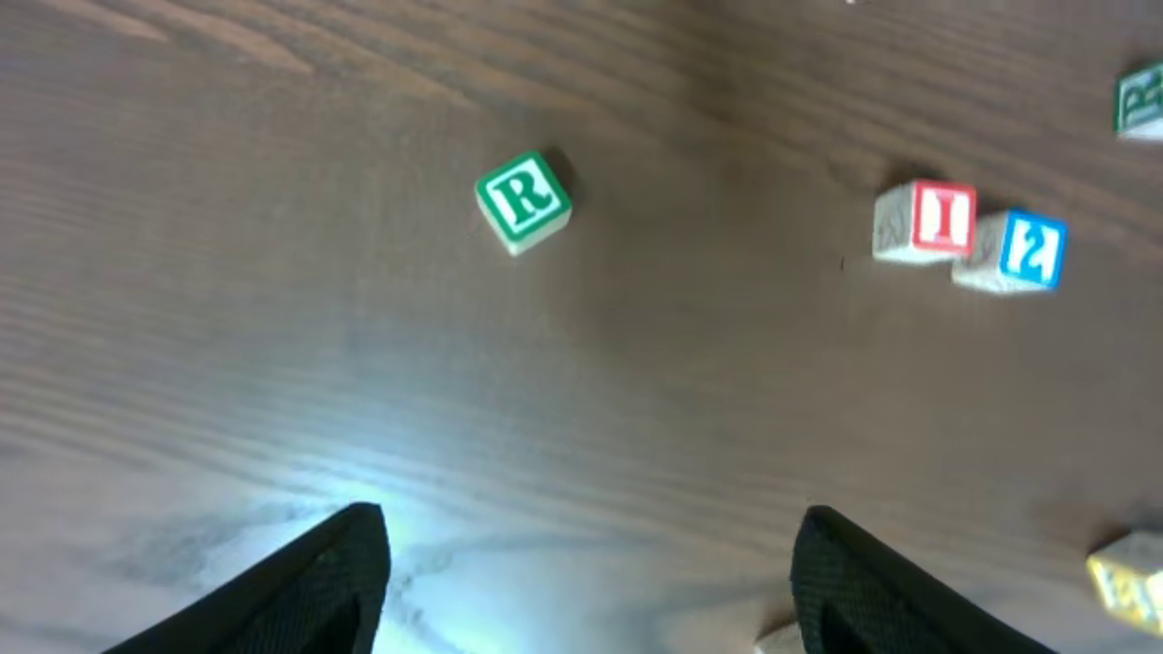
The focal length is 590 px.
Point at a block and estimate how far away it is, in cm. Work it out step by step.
Pixel: (522, 198)
Edges: (502, 167), (546, 236)
Apparent size = √((546 − 502)² + (236 − 167)²) = 82 px
Physical size ≈ 3.2 cm
Depth = focal length × physical size ÷ apparent size = 590 × 3.2 ÷ 82 = 23.0 cm
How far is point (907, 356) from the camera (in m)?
0.284
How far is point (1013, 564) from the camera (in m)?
0.287
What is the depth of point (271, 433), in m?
0.251
